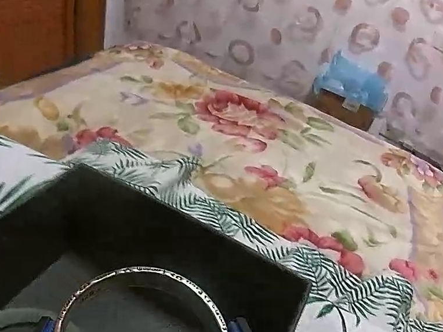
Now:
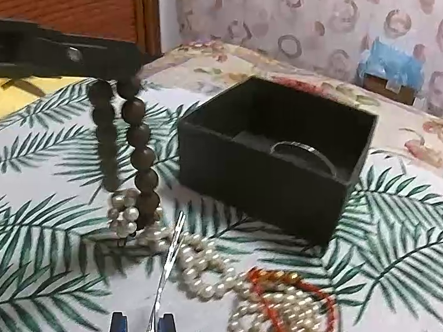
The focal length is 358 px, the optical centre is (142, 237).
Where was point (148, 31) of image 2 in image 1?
[80, 29]
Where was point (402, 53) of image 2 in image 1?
[365, 70]
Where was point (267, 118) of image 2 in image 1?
[105, 240]
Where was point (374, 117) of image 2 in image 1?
[304, 287]
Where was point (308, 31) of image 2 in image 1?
[263, 38]
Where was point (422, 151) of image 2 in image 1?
[378, 190]
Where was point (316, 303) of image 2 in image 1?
out of view
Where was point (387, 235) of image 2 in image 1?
out of view
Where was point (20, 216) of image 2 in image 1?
out of view
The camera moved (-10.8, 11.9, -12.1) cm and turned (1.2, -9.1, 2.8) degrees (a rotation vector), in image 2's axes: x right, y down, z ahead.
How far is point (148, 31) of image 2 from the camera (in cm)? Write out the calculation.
Same point in image 1: (80, 29)
Lens distortion: too large to triangulate
Depth ≈ 129.8 cm
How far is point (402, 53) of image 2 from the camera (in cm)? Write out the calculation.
Same point in image 1: (365, 70)
Lens distortion: too large to triangulate
Depth ≈ 135.0 cm
